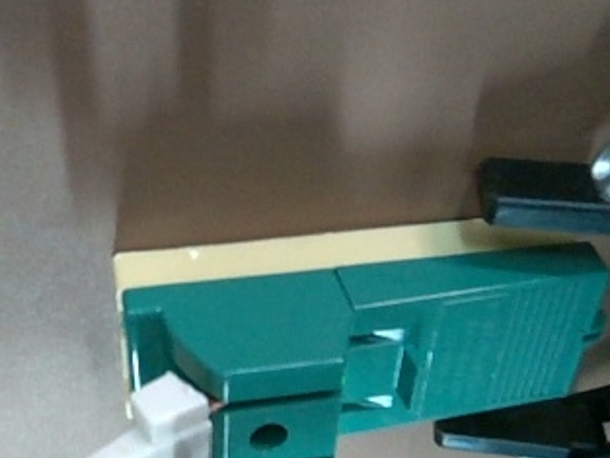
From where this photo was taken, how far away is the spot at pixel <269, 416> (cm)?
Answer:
Looks like 16.9 cm.
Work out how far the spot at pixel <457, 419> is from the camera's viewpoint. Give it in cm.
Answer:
The spot at pixel <457, 419> sits about 22.8 cm away.
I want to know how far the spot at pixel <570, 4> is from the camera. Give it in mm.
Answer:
I'd say 184 mm.
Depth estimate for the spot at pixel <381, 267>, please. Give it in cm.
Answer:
Approximately 19.2 cm.
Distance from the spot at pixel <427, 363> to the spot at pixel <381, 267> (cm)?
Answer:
Straight line: 2.7 cm.
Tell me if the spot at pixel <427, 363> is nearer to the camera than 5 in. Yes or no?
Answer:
no
